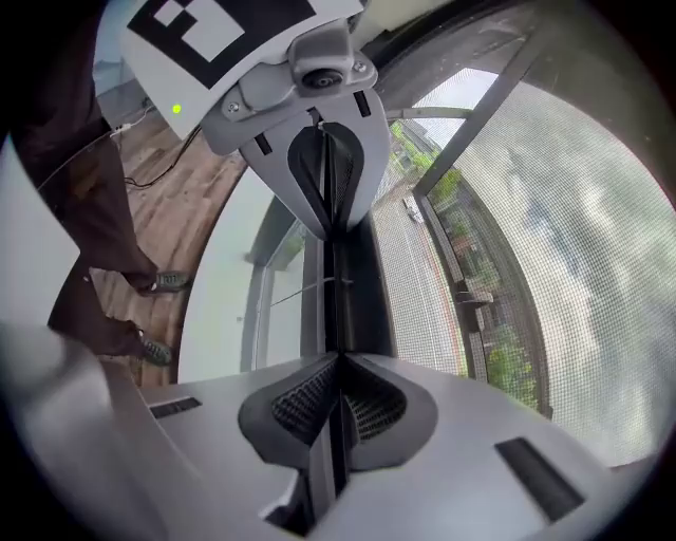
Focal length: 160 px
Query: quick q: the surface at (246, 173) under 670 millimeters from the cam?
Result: No.
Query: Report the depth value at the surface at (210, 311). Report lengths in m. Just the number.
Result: 0.678
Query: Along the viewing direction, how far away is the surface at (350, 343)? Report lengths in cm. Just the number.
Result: 11.8
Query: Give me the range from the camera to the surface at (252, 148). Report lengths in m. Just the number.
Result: 0.075
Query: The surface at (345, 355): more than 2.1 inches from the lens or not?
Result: Yes.
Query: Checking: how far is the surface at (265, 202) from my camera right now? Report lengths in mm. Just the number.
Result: 1117
